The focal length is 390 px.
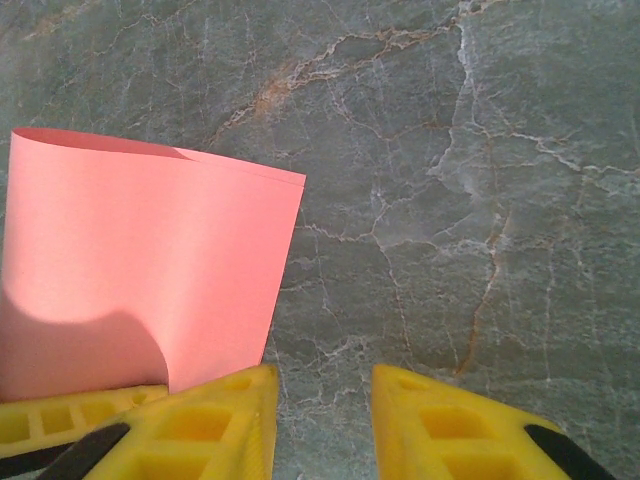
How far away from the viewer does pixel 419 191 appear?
4.15 inches

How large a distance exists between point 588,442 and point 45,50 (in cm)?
28.0

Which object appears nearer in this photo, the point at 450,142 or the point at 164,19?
the point at 450,142

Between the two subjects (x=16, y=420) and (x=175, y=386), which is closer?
(x=16, y=420)

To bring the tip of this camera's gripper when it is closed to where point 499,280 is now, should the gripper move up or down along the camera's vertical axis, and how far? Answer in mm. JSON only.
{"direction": "up", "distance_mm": 24}

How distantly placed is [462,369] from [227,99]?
0.117m

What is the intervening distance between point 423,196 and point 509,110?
0.029 m

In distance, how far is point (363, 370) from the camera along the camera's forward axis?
0.112 metres

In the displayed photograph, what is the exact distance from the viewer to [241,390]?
77 mm

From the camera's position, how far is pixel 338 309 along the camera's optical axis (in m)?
0.116

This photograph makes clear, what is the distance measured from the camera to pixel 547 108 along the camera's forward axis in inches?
3.57

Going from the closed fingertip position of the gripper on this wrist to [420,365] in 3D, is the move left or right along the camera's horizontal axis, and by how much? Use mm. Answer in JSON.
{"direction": "right", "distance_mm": 25}

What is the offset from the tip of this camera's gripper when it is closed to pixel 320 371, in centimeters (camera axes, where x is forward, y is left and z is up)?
(2.6, 0.1, -0.6)

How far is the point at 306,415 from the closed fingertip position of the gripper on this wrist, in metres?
0.035

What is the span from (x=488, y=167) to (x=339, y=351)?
0.215 ft

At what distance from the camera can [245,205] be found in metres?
0.126

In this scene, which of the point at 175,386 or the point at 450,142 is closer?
the point at 450,142

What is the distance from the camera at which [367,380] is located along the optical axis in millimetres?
111

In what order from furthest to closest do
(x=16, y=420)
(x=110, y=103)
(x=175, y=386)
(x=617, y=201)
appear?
(x=110, y=103)
(x=175, y=386)
(x=16, y=420)
(x=617, y=201)

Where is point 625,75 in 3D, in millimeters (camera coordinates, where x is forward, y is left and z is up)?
(84, -65, 35)

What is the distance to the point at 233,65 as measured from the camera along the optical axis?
0.140 meters

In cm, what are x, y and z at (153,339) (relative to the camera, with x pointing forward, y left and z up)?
(13.5, 5.9, -3.6)

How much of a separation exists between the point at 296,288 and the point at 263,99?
0.065 m

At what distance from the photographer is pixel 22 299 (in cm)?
11.0

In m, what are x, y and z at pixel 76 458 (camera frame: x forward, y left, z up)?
(0.055, 0.035, -0.032)

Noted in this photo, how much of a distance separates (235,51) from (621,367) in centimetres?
14.6

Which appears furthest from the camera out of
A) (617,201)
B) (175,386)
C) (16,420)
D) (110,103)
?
(110,103)
